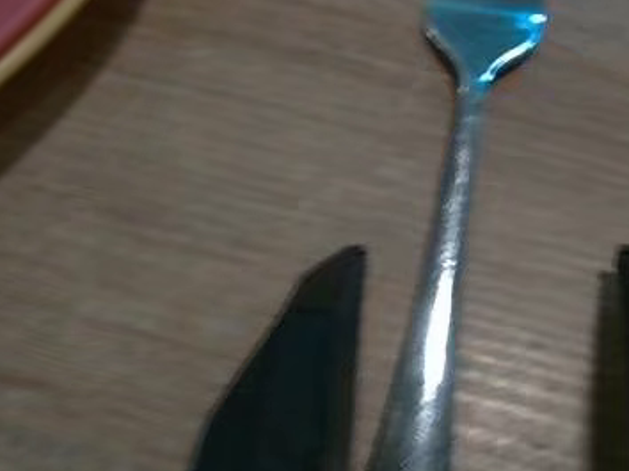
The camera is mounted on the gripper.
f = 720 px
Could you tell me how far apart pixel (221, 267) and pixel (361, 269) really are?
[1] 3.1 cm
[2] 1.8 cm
[1]
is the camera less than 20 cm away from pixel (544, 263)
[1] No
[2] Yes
[2]
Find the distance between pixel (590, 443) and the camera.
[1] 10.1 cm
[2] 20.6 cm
[1]
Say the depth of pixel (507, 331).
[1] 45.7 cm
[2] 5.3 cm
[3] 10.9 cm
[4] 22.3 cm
[3]
